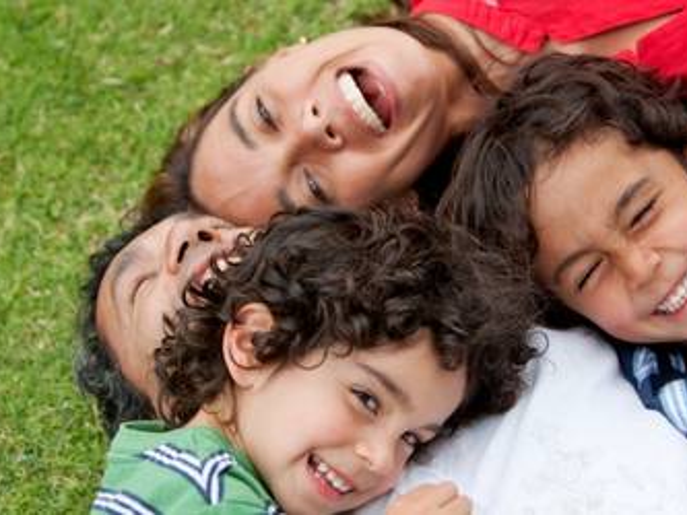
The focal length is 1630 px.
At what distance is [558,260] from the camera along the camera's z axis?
9.21 feet

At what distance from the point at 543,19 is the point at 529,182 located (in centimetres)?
66

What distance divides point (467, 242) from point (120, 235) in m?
0.89

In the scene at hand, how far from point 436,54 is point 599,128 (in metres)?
0.41

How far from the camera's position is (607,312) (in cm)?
280

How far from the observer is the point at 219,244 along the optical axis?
288 cm

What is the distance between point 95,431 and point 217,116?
0.70 metres

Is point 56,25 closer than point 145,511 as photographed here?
No

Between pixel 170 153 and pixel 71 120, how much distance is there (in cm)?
63

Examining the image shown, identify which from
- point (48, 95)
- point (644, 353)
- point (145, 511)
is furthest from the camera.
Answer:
point (48, 95)

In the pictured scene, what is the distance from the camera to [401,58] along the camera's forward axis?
119 inches

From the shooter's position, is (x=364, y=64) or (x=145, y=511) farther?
(x=364, y=64)

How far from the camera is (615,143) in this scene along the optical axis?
2839 millimetres

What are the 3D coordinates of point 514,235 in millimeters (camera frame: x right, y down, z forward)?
(291, -37, 2791)

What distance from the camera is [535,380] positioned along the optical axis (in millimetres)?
2706

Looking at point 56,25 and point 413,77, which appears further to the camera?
point 56,25

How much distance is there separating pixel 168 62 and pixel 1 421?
1105mm

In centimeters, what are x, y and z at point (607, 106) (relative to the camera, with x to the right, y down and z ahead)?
(46, -27, 290)

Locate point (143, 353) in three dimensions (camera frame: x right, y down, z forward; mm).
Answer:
(-351, 169, 2857)

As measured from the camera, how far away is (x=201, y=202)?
3.12 m

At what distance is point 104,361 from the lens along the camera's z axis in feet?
10.0

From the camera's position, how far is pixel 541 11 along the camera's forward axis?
11.0 ft

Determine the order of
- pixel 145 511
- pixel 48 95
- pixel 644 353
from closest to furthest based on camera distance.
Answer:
pixel 145 511, pixel 644 353, pixel 48 95
